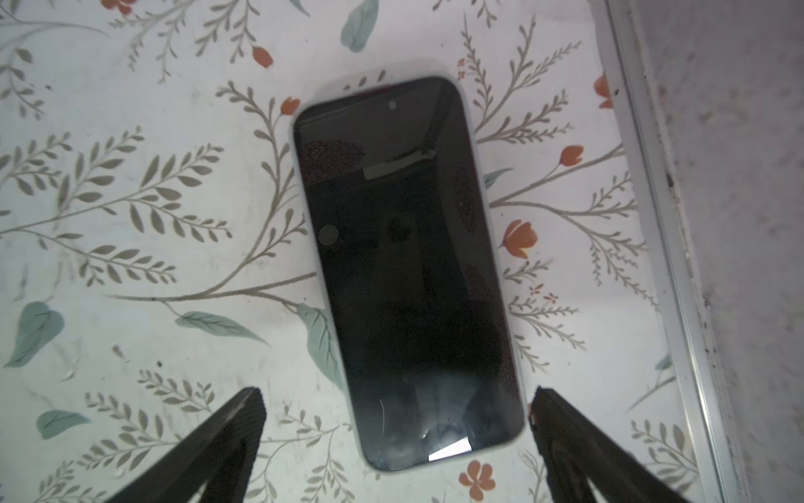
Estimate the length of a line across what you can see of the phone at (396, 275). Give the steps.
Actual size ≈ 7.2 cm
Endpoints: (326, 291), (493, 255)
Apparent size = sqrt((493 - 326)^2 + (291 - 255)^2) = 171 px
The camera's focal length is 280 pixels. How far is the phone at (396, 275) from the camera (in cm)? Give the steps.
Depth = focal length * actual size / apparent size = 280 * 7.2 / 171 = 11.8 cm
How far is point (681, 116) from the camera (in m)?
0.166
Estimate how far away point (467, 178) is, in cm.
11.8
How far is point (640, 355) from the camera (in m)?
0.131
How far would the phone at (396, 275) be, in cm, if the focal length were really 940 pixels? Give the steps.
Depth = focal length * actual size / apparent size = 940 * 7.2 / 171 = 39.6 cm
